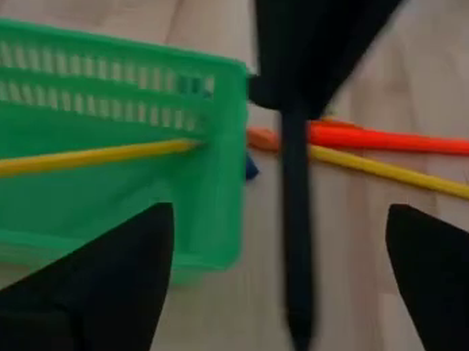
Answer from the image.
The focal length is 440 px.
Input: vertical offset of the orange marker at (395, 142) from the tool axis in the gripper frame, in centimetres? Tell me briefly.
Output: Go 3.6 cm down.
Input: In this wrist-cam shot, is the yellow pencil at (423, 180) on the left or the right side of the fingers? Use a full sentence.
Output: Relative to the gripper, the yellow pencil at (423, 180) is on the right.
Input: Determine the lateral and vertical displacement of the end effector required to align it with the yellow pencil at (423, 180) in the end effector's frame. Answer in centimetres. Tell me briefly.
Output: Shift 9.9 cm to the right and 5.4 cm down.
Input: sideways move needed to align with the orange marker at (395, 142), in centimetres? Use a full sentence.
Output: The lateral shift required before the jaws line up with the orange marker at (395, 142) is 8.5 cm to the right.
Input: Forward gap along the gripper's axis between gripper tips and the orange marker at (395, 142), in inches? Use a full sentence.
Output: The along-axis distance from the fingertips to the orange marker at (395, 142) works out to 6.9 in.
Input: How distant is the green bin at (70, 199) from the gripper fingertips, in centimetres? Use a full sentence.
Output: The gap from the gripper tips to the green bin at (70, 199) is around 15.4 cm.
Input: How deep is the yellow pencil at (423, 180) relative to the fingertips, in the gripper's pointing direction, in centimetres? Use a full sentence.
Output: The approach-axis offset between the TCP and the yellow pencil at (423, 180) is 15.4 cm.
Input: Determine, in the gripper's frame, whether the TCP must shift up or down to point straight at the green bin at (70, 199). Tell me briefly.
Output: Go down.
